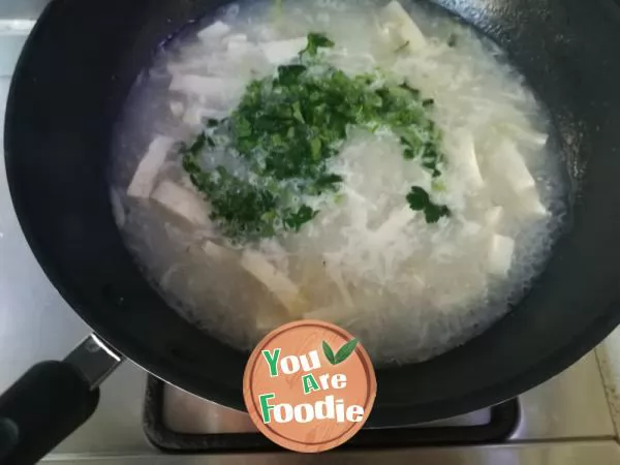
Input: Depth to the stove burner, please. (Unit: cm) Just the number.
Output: 58.1
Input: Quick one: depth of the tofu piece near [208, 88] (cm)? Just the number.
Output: 66.5
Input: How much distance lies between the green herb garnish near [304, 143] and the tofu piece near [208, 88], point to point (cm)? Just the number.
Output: 7.1
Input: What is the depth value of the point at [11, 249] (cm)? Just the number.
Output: 62.3
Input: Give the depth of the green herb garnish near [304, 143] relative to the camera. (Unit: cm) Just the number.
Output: 64.3
